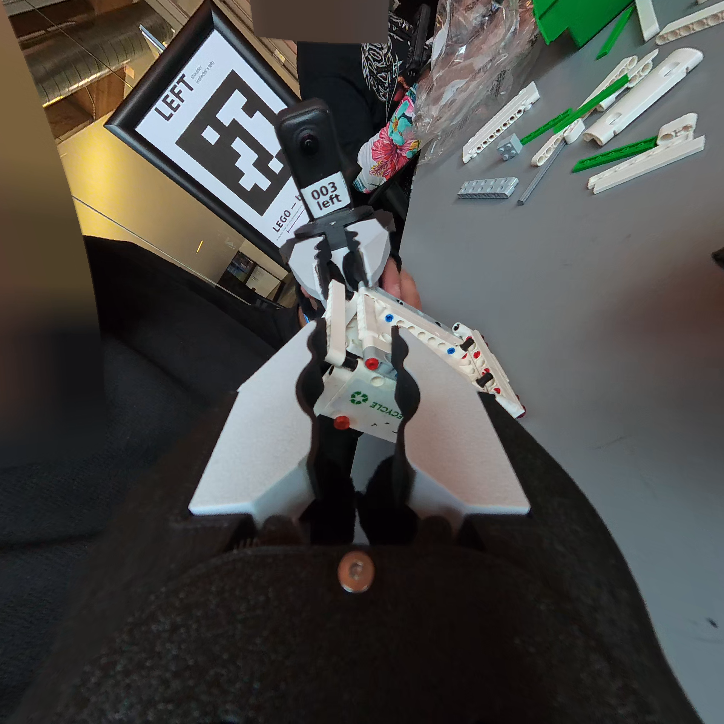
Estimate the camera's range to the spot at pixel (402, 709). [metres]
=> Maybe 0.037m.
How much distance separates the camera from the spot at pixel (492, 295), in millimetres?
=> It's 228mm away.
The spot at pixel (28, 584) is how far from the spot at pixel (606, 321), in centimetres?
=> Roughly 36.0cm.
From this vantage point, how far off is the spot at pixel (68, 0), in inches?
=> Depth: 89.8in.
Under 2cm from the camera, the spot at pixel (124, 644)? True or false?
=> False
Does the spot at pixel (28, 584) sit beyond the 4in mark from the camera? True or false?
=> True
